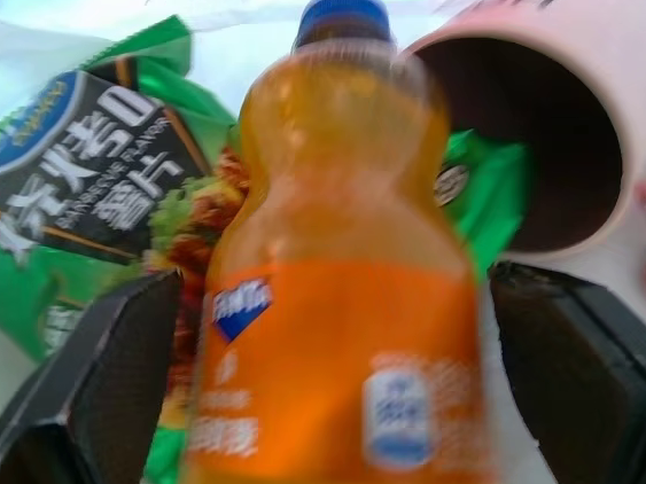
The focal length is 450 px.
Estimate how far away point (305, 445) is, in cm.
6.9
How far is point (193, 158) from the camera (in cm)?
14.0
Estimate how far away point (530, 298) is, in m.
0.079
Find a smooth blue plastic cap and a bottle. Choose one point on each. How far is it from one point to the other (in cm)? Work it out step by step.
Smooth blue plastic cap: at (336, 5), depth ≈ 12.1 cm
Bottle: at (339, 387), depth ≈ 7.3 cm
Difference in the image plane ≈ 8.6 cm
Depth difference = 12.1 - 7.3 = 4.8 cm
Distance = √(difference in the image plane² + depth difference²) = √(8.6² + 4.8²) = 9.8 cm
